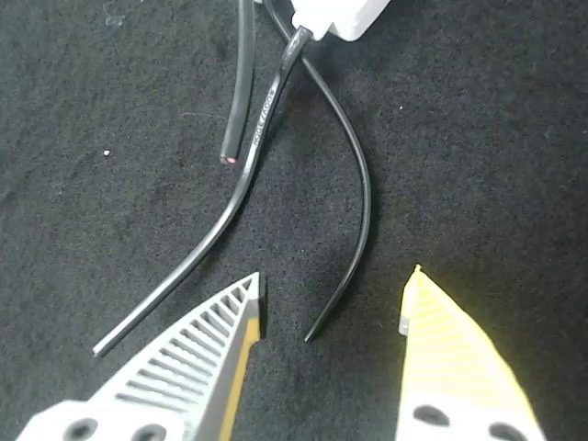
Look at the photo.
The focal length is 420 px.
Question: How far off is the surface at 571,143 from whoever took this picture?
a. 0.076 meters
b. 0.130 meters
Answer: b

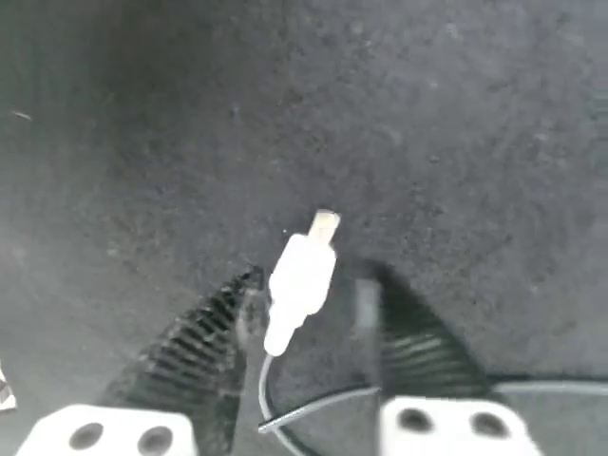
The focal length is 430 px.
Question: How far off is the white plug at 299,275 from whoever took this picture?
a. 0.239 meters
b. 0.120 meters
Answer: b

